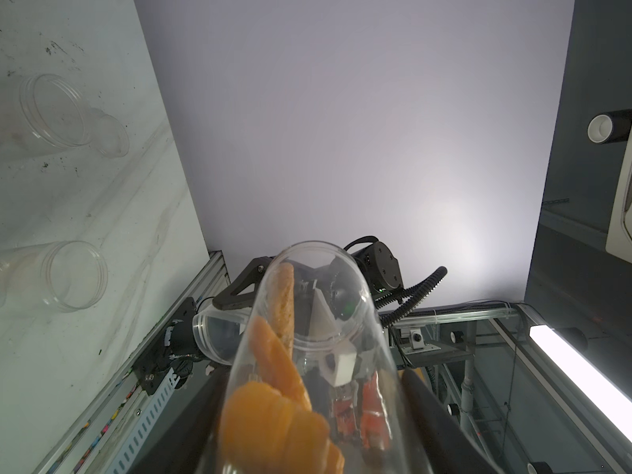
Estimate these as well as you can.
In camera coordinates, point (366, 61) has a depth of 63.5cm.
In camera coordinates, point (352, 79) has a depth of 65.1cm.
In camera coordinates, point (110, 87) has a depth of 47.3cm.
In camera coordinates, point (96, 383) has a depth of 38.8cm.
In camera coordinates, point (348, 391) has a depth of 7.2cm.
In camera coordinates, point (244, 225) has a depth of 80.1cm.
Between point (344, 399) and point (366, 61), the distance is 72.3cm.
